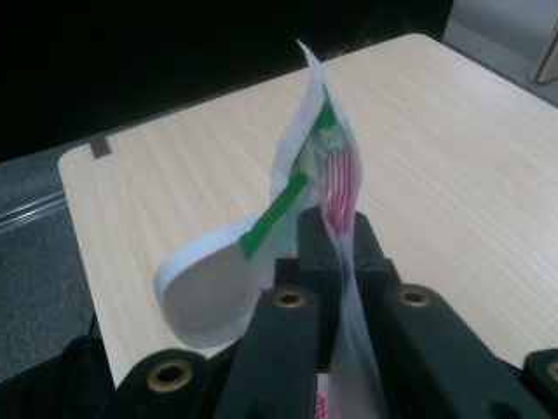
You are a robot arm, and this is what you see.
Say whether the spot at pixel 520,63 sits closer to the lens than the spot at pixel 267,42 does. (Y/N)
N
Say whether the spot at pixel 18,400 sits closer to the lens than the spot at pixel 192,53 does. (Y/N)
Y
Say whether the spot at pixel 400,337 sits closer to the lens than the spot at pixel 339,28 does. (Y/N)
Y
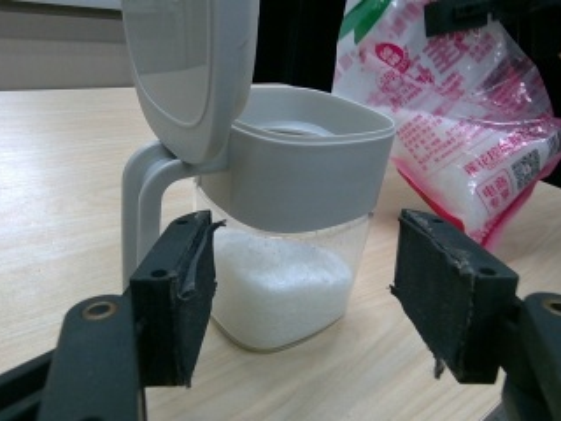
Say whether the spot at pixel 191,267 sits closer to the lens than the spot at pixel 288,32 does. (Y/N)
Y
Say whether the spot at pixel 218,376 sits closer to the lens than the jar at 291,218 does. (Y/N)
N
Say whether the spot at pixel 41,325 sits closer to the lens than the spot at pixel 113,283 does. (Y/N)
Y
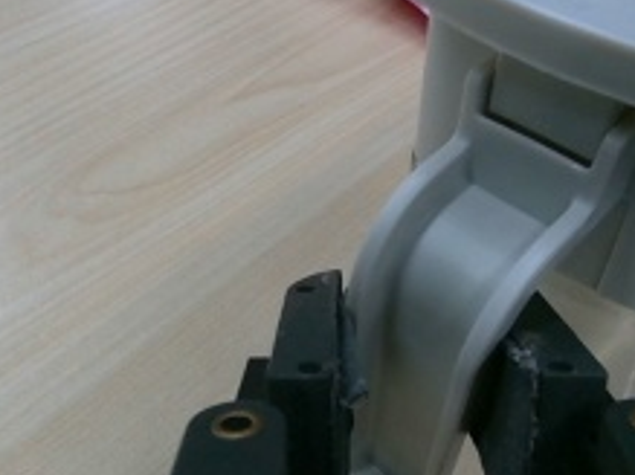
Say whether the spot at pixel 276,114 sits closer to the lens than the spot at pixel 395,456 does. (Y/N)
N
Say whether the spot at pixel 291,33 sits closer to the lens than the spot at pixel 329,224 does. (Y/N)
N
